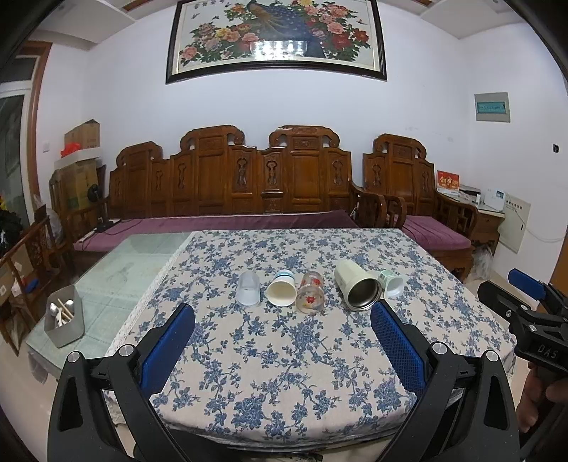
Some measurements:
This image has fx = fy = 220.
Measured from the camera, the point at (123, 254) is 29 inches away.
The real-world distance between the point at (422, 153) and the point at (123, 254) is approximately 85 inches.
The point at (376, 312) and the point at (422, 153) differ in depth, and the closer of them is the point at (376, 312).
